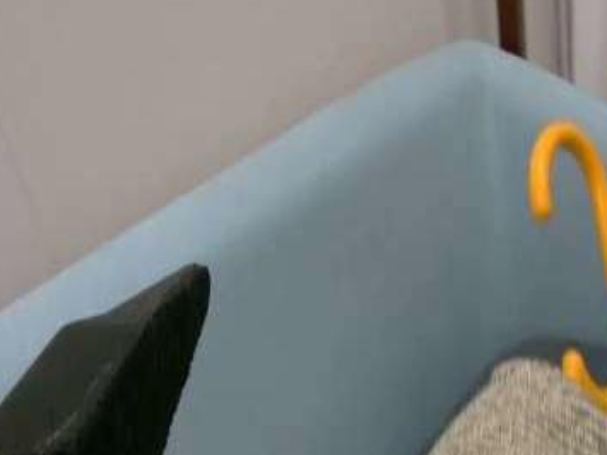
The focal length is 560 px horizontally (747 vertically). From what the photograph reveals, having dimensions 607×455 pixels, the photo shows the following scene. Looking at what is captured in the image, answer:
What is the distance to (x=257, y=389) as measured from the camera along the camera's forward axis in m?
0.595

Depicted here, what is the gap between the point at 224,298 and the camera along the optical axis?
56.9cm

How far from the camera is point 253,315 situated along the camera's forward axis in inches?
23.08

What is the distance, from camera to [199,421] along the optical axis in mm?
561

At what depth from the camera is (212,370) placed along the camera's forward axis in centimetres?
56.5

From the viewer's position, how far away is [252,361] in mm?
589

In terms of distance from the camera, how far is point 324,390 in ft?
2.109

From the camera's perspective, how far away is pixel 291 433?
622mm

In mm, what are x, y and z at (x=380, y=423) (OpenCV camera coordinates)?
(100, 190, 697)

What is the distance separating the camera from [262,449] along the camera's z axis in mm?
604
